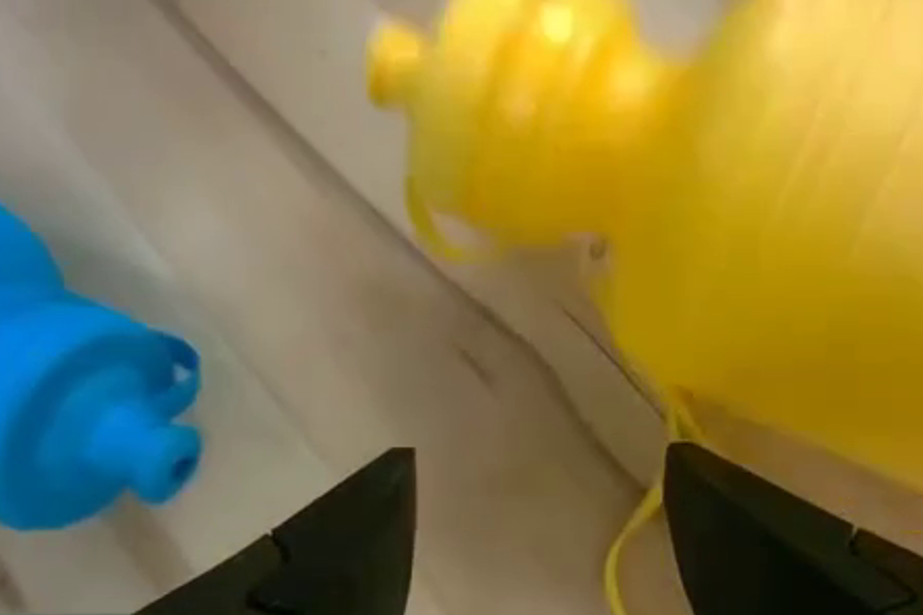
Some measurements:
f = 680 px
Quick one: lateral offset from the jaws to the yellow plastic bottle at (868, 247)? 3.9 centimeters right
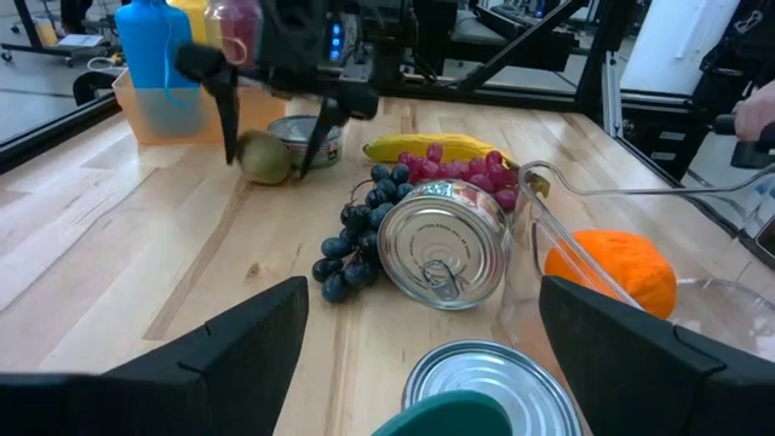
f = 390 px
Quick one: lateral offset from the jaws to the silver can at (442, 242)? 2.2 centimeters right
